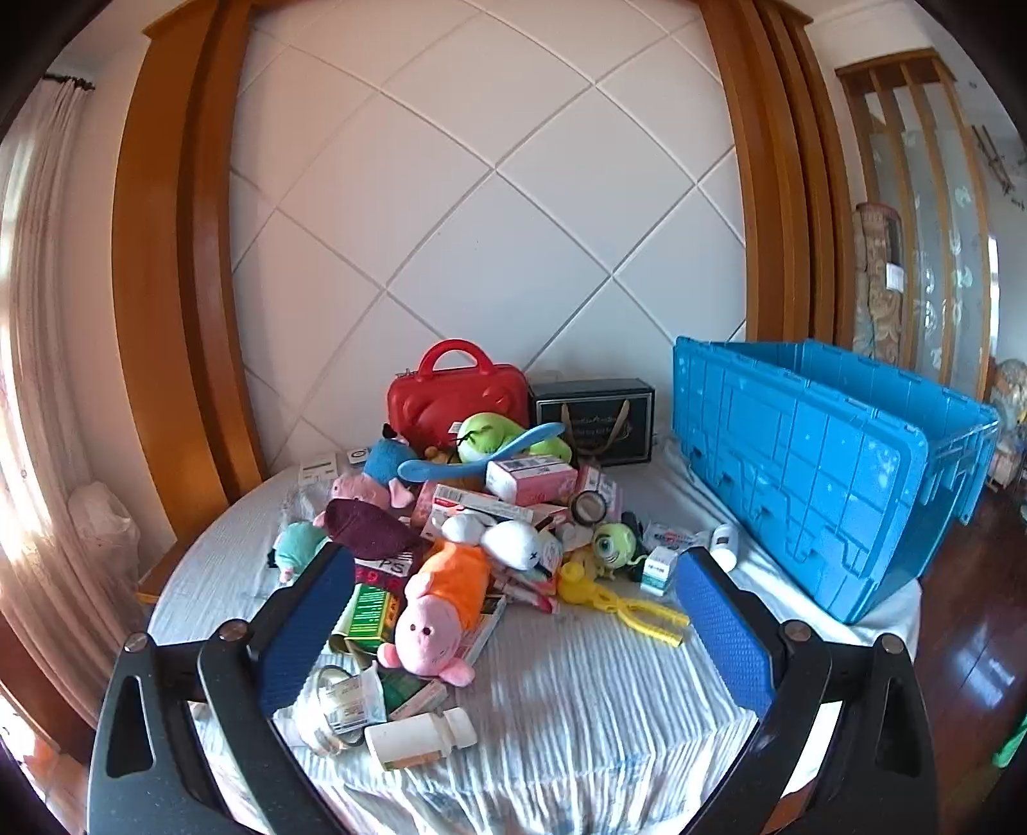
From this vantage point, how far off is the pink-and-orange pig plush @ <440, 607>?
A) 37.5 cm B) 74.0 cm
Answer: A)
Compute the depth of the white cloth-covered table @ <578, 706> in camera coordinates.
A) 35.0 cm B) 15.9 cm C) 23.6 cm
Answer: A)
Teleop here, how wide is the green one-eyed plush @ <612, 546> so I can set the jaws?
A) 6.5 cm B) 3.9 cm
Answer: A)
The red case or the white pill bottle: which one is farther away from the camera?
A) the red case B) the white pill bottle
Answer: A)
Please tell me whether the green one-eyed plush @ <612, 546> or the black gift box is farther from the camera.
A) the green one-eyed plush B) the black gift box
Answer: B)
